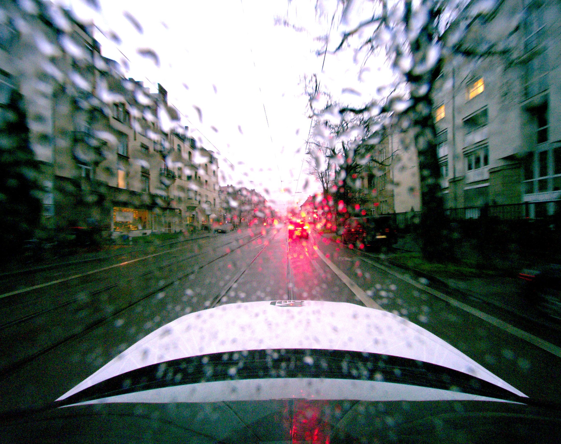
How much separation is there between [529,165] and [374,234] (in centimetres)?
1346

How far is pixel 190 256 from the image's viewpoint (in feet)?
33.0

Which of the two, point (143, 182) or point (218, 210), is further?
point (218, 210)

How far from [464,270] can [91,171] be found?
1026 inches

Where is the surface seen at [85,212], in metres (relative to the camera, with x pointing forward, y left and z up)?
(17.79, 16.86, 0.73)

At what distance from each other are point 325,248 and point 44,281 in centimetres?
1107

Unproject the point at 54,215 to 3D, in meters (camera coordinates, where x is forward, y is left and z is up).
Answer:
(15.16, 16.64, 0.35)

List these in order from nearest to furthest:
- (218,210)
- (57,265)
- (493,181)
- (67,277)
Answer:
(67,277) → (57,265) → (493,181) → (218,210)

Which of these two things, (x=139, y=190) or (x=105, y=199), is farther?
(x=139, y=190)

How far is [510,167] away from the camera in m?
14.1

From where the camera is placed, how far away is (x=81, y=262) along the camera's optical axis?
9305 millimetres

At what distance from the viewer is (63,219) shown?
15.9 m

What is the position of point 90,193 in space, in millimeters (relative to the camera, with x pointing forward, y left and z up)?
(17280, 15979, 2250)

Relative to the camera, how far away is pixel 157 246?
620 inches

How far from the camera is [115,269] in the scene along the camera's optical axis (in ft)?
24.5

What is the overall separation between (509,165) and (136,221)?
38.4m

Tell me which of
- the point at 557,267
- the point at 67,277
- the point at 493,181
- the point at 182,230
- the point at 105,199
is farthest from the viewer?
the point at 182,230

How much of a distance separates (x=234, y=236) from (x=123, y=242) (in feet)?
33.3

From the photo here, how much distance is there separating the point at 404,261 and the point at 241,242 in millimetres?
12188

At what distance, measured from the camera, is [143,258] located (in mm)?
9725

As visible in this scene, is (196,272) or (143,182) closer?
(196,272)

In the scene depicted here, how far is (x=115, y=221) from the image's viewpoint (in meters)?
20.8

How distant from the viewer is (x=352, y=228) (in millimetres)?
11246
